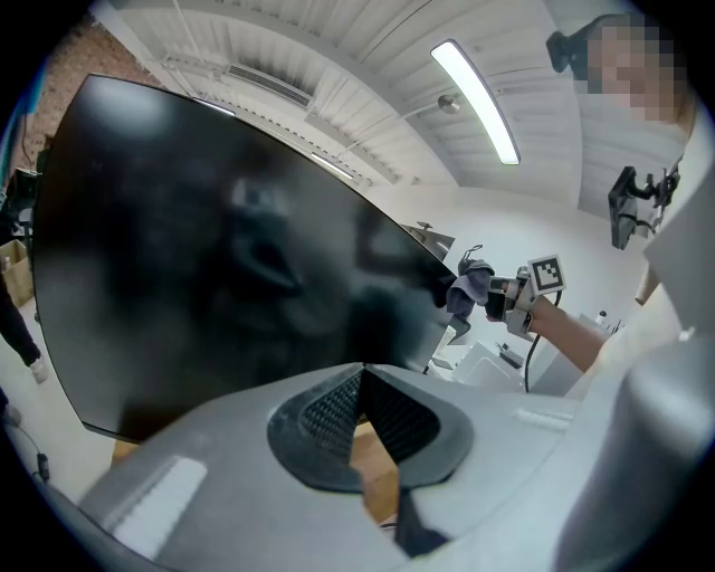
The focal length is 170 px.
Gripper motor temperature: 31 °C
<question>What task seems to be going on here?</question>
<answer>Someone seems to be wiping a large black screen.</answer>
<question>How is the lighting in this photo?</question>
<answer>The room is brightly lit, with dark corners around the round fisheye view.</answer>
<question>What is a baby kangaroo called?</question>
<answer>A joey</answer>
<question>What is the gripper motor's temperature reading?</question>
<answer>31 °C</answer>
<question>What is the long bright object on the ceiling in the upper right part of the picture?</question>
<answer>A ceiling light</answer>
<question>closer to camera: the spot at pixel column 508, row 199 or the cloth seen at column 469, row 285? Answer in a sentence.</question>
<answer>Between the spot at pixel column 508, row 199 and the cloth seen at column 469, row 285, the one that comes first in depth is the cloth seen at column 469, row 285.</answer>
